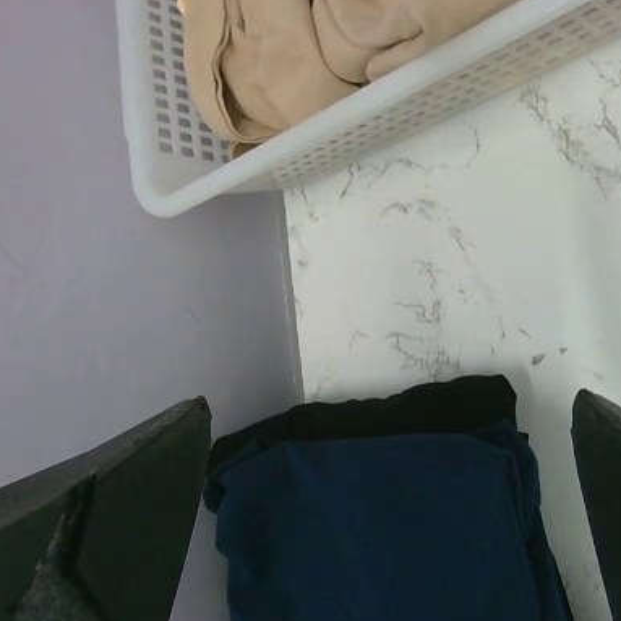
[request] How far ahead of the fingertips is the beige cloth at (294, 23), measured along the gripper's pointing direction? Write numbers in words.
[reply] Twenty-seven centimetres
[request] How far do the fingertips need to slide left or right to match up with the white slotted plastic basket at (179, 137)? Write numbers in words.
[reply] Left: fourteen centimetres
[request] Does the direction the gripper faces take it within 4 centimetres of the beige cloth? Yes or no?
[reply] No
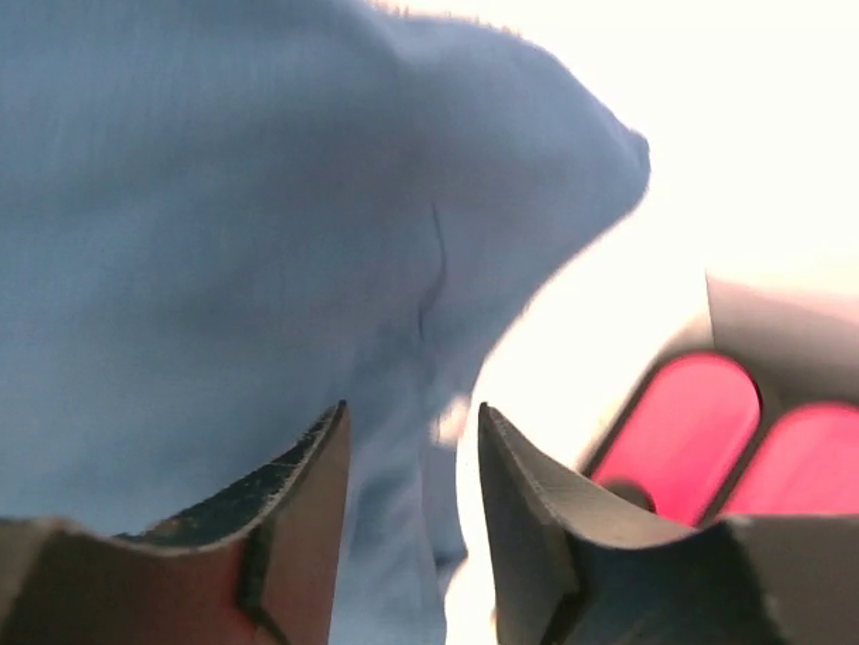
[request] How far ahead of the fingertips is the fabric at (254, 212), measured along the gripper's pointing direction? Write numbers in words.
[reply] Three centimetres
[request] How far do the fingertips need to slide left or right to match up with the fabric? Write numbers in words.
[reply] Left: four centimetres
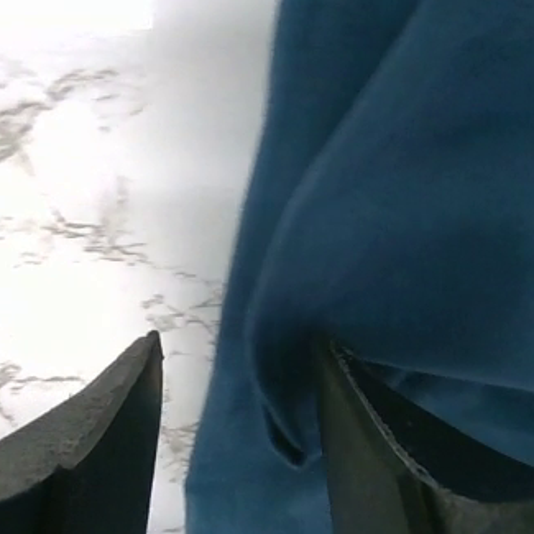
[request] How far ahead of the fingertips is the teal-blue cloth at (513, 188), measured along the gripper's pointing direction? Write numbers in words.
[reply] Two centimetres
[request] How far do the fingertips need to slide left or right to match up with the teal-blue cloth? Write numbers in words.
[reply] Right: six centimetres
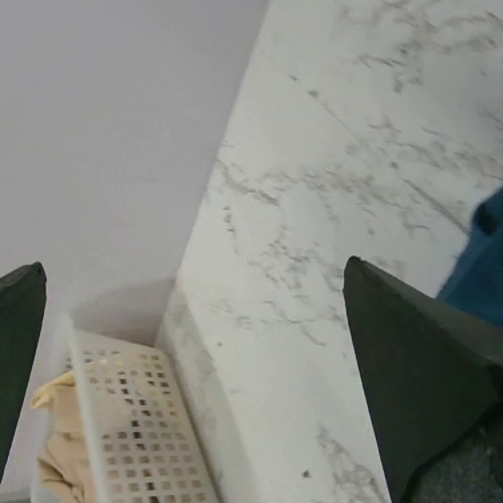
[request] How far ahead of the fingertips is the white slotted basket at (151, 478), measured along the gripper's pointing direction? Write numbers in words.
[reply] One centimetre
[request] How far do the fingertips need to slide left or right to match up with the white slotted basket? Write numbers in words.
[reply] Left: three centimetres
